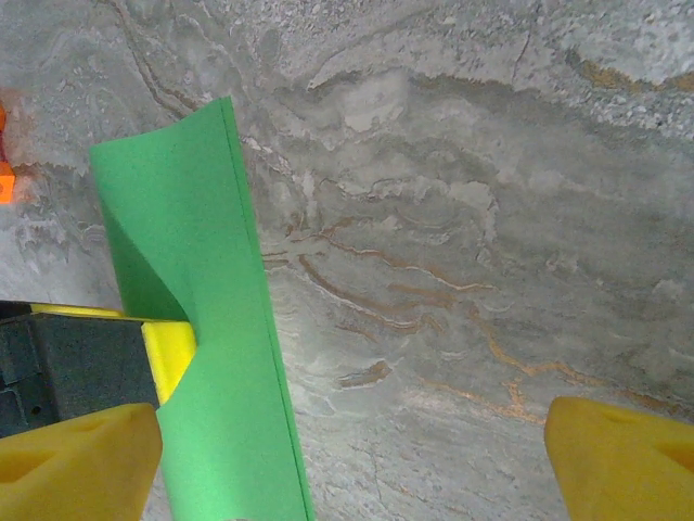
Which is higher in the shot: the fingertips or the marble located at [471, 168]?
The marble located at [471, 168].
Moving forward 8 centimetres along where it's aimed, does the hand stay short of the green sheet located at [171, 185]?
Yes.
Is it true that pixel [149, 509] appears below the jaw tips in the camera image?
Yes.
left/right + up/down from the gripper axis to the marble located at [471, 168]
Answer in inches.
right: 1.3 and up: 1.8
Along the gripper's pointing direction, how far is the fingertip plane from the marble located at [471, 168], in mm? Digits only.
47
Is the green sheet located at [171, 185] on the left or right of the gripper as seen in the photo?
left
